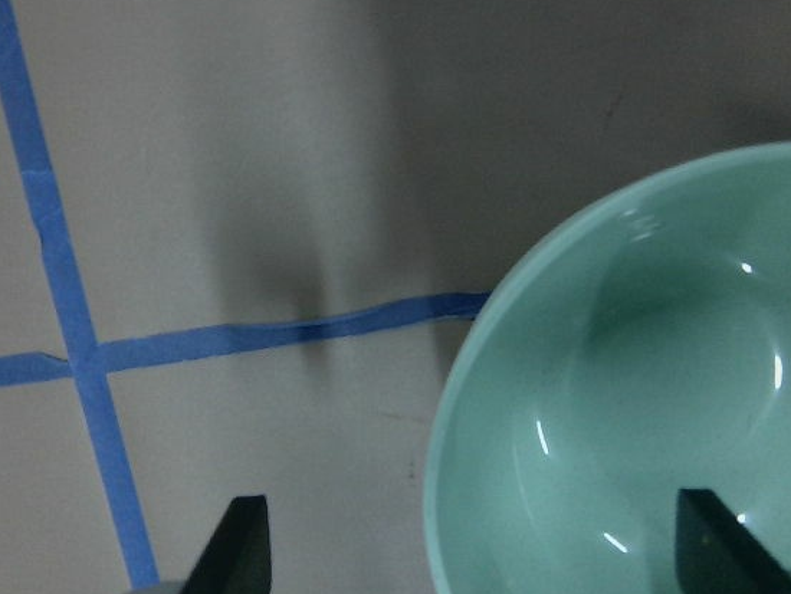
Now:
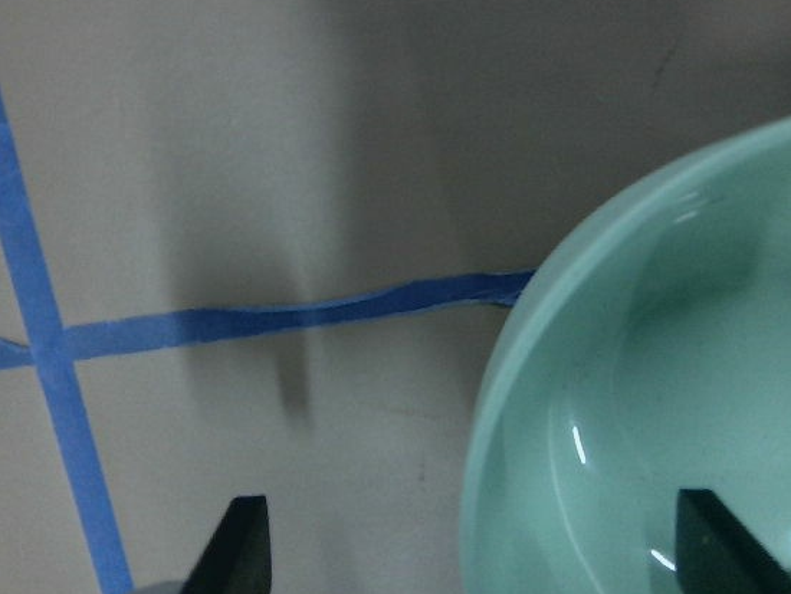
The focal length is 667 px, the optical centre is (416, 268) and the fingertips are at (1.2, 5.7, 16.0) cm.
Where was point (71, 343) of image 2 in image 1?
[104, 357]
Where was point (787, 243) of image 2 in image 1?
[724, 263]
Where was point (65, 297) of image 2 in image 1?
[99, 317]
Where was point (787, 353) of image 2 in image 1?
[730, 359]
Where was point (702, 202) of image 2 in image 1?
[644, 226]
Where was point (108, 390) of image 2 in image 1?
[136, 398]
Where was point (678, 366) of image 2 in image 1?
[631, 371]
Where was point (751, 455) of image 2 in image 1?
[706, 452]
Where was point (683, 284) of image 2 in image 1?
[633, 299]
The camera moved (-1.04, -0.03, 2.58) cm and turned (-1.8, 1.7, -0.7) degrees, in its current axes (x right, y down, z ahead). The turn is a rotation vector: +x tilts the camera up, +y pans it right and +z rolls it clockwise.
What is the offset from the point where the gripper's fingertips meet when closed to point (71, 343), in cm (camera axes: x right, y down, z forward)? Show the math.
Same point in image 1: (104, 357)
Lens distortion: small
Without the rotation = (104, 357) rotated by (1.8, -1.7, 0.7) degrees = (80, 333)
Shift in y = 333 − 343 = -10 px
Pixels from centre = 333 − 268 = 65 px
Depth = (focal length × move down − pixels from centre × move ahead) ÷ shift = (667 × (-0.03) − 65 × 2.58) ÷ (-10) = (-20.01 − 167.7) ÷ (-10) = -187.71 ÷ (-10) = 18.8 cm
Right of the camera = (x − centre x) × depth ÷ focal length = (71 − 416) × 18.8 ÷ 667 = -9.7 cm
Down from the camera = (y − centre y) × depth ÷ focal length = (343 − 268) × 18.8 ÷ 667 = 2.1 cm
From the fingertips = (right, down, depth) − fingertips = (-9.7, 2.1, 18.8) − (1.2, 5.7, 16.0) = (-10.9, -3.6, 2.8) cm
Would closing now pinch that exact spot? no
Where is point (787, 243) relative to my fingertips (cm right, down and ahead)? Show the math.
Same point in image 1: (724, 263)
Lens distortion: small
Without the rotation = (724, 263) rotated by (1.8, -1.7, 0.7) degrees = (701, 246)
Shift in x = 701 − 787 = -86 px
Pixels from centre = 701 − 416 = 285 px
Depth = (focal length × move right − pixels from centre × move ahead) ÷ shift = (667 × (-1.04) − 285 × 2.58) ÷ (-86) = (-693.68 − 735.3) ÷ (-86) = -1428.98 ÷ (-86) = 16.6 cm
Right of the camera = (x − centre x) × depth ÷ focal length = (787 − 416) × 16.6 ÷ 667 = 9.2 cm
Down from the camera = (y − centre y) × depth ÷ focal length = (243 − 268) × 16.6 ÷ 667 = -0.6 cm
From the fingertips = (right, down, depth) − fingertips = (9.2, -0.6, 16.6) − (1.2, 5.7, 16.0) = (8.0, -6.3, 0.6) cm
Would closing now pinch that exact spot? no
